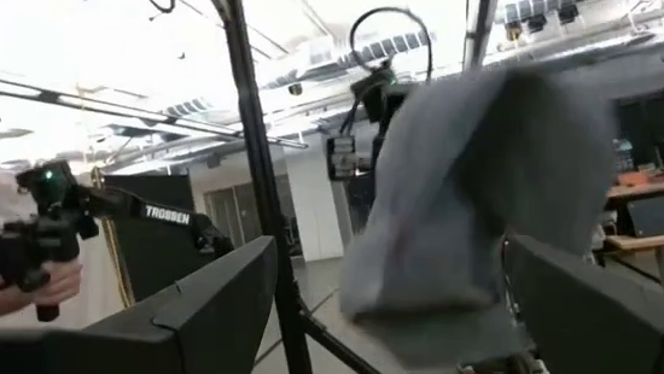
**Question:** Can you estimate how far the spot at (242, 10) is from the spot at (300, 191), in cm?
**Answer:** 515cm

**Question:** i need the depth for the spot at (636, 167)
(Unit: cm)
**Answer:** 417cm

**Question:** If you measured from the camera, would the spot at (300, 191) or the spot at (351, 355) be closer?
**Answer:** the spot at (351, 355)

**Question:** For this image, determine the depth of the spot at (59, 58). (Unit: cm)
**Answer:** 296cm

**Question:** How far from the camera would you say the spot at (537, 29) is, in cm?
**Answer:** 430cm

